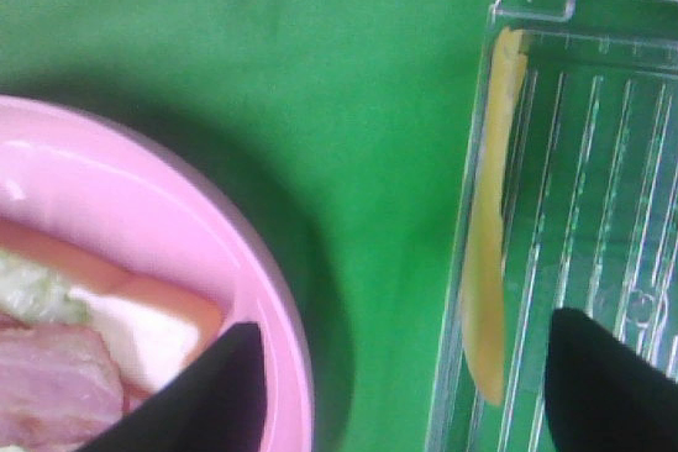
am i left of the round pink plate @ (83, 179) no
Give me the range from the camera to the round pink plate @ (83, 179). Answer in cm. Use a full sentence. The camera sees the round pink plate @ (83, 179) at a depth of 22.6 centimetres.
